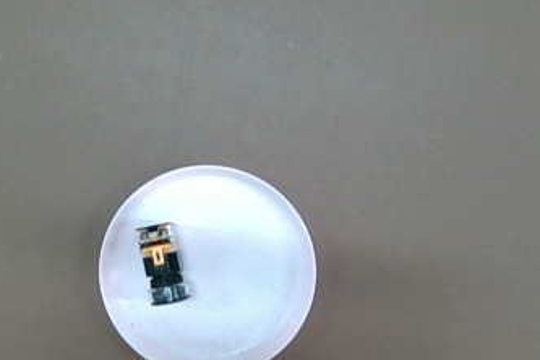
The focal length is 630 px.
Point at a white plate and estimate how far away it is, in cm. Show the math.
Location: (242, 239)
Endpoints: (99, 271), (315, 271)
Size in the image = 315 - 99 = 216 px
Physical size ≈ 18.5 cm
Depth = focal length · physical size / size in the image = 630 · 18.5 / 216 = 54.0 cm
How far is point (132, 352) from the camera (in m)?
0.569
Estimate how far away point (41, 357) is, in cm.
57.1
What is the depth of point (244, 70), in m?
0.518
